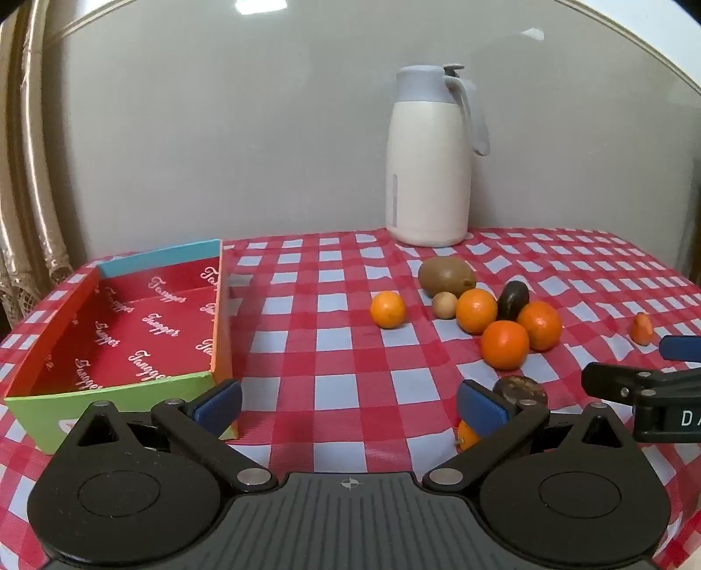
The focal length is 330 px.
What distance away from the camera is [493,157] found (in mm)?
511

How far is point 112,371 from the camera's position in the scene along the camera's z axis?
224 millimetres

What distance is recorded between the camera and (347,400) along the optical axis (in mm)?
212

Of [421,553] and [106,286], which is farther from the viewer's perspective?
[106,286]

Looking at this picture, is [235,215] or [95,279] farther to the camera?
[235,215]

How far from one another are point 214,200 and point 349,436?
48.4 cm

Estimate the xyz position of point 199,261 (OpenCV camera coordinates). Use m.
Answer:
(-0.168, -0.046, 0.335)

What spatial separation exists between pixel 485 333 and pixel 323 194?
1.291ft

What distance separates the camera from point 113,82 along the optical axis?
38.0cm

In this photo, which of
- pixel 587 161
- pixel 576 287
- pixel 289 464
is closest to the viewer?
pixel 289 464

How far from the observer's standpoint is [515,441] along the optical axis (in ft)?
0.229

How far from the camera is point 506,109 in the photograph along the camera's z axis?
46.8 cm

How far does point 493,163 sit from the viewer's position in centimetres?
51.8

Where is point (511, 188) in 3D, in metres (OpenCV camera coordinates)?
(0.306, -0.216, 0.541)

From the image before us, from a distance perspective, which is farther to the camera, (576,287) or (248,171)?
(248,171)

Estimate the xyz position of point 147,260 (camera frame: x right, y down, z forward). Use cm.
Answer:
(-23.1, -4.9, 31.9)

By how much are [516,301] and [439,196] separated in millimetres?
213

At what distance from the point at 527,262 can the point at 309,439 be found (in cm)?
36.8

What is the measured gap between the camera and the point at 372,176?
1.714 ft

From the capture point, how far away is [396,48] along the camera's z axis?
1.361 ft

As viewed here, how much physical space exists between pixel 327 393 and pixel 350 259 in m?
0.234

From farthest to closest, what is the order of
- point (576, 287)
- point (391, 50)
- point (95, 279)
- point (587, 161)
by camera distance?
1. point (587, 161)
2. point (391, 50)
3. point (576, 287)
4. point (95, 279)

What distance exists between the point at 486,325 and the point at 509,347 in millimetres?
44
